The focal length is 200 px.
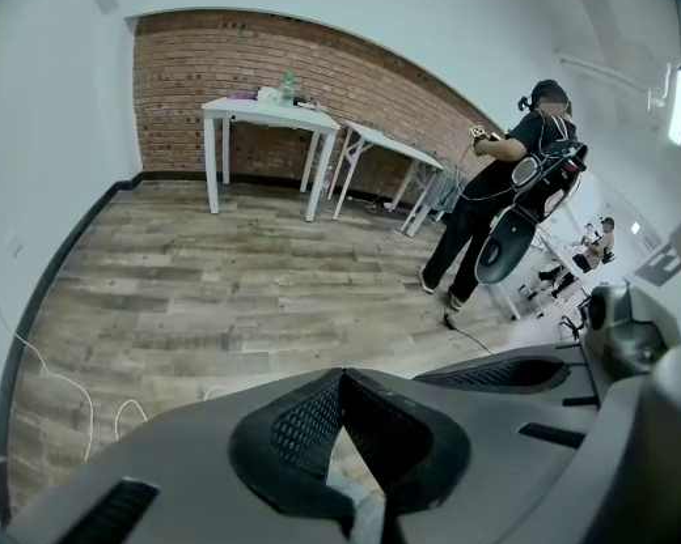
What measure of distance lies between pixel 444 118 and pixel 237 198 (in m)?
2.107

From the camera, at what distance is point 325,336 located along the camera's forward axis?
0.957 m

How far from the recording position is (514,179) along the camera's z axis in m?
0.709

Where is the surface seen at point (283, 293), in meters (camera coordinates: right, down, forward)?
(-0.309, 0.117, 1.046)

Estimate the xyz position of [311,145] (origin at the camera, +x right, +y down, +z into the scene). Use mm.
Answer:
(-251, -1088, 1528)

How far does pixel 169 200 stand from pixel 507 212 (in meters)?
2.209

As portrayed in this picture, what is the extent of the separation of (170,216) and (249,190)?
2.310ft

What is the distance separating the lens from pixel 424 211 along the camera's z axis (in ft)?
5.529

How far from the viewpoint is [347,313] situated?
1.094m

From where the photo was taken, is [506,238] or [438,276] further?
[438,276]

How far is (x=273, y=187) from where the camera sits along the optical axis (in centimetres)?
174.7

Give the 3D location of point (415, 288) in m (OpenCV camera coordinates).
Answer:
(0.560, 0.122, 1.420)

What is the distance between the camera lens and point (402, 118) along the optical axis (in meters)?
1.524

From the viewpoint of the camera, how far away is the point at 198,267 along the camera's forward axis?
96.9 centimetres

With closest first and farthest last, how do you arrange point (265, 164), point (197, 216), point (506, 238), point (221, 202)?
point (506, 238) < point (197, 216) < point (221, 202) < point (265, 164)

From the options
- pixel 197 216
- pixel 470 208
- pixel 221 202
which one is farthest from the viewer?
pixel 221 202

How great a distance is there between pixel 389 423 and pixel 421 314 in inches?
52.13

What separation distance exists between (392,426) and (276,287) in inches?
41.79

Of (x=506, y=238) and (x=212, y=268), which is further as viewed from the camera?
(x=212, y=268)

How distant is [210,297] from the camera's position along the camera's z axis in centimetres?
88.7

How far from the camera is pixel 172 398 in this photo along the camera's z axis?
1.797 ft

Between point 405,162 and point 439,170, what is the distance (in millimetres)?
636

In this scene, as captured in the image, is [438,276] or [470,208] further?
[438,276]
